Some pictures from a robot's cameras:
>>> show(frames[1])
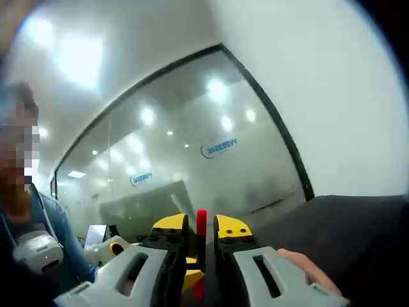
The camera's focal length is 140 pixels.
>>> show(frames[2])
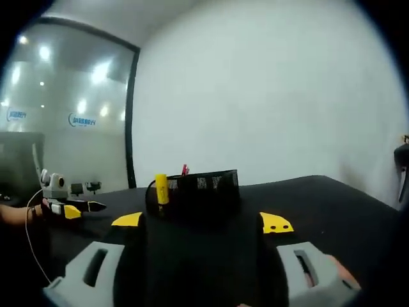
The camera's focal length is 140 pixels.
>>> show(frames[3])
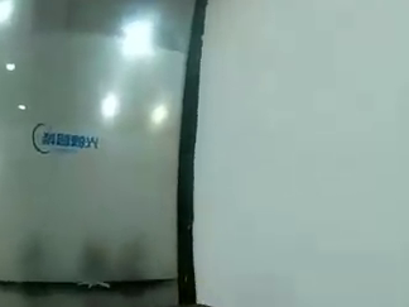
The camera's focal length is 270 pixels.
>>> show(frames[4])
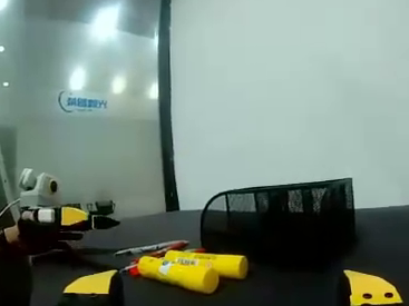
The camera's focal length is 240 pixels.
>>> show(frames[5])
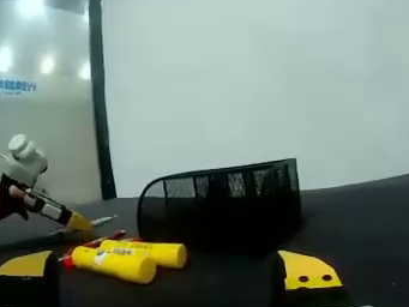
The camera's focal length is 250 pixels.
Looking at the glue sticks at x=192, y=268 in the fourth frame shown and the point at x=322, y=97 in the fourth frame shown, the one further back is the point at x=322, y=97 in the fourth frame shown.
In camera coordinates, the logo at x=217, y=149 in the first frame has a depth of 0.884 metres.
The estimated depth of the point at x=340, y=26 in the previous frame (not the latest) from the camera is 0.552 metres.
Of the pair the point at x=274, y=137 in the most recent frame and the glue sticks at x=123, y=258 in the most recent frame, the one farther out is the point at x=274, y=137 in the most recent frame.
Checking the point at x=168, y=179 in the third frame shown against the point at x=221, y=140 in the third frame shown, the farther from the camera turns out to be the point at x=168, y=179 in the third frame shown.
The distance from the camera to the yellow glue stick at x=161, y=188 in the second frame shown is 0.348 metres.
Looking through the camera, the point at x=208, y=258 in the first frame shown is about 0.426 metres away.
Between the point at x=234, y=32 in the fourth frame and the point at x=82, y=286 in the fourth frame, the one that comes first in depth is the point at x=82, y=286 in the fourth frame.
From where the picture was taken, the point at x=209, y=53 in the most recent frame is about 0.773 metres away.
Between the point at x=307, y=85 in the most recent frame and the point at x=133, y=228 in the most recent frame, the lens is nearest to the point at x=133, y=228 in the most recent frame.
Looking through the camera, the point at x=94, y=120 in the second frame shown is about 0.782 metres away.
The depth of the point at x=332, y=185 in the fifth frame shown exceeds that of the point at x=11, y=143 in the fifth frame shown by 0.261 metres.
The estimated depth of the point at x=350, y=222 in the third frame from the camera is 0.379 metres.
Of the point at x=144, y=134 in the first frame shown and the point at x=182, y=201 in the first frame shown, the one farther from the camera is the point at x=144, y=134 in the first frame shown.
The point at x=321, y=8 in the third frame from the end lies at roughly 0.525 metres from the camera.
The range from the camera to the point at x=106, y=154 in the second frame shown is 0.861 metres.
